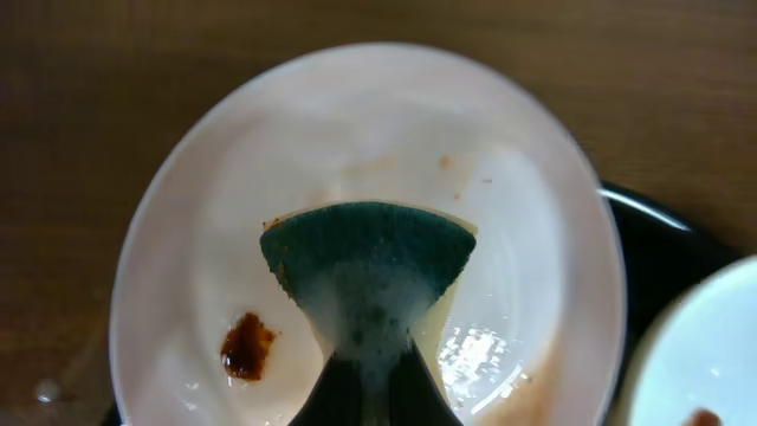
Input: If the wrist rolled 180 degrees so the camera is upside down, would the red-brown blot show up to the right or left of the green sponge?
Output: right
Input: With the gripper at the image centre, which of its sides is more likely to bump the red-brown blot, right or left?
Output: left
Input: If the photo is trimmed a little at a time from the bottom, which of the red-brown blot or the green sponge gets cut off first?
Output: the red-brown blot
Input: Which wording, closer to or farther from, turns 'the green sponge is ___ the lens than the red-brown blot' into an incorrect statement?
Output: farther from
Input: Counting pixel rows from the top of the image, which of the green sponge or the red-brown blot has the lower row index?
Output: the green sponge
